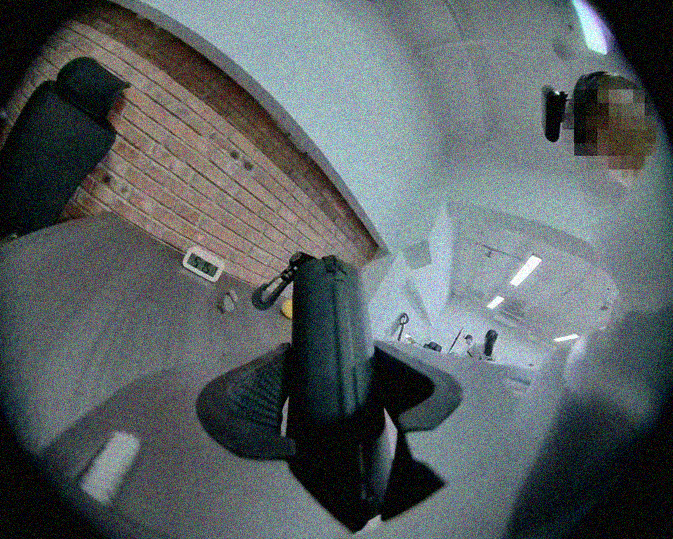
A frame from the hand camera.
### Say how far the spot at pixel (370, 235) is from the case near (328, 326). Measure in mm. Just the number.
1174

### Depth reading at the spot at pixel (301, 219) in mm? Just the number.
789

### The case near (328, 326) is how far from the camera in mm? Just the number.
82

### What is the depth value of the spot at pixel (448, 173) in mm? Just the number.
1320

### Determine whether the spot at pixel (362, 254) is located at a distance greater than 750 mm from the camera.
Yes.

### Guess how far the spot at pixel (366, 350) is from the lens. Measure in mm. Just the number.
82

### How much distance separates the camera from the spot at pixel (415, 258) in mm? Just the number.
1284

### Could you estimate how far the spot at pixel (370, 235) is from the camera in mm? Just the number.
1186

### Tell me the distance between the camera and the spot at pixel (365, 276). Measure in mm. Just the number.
1258

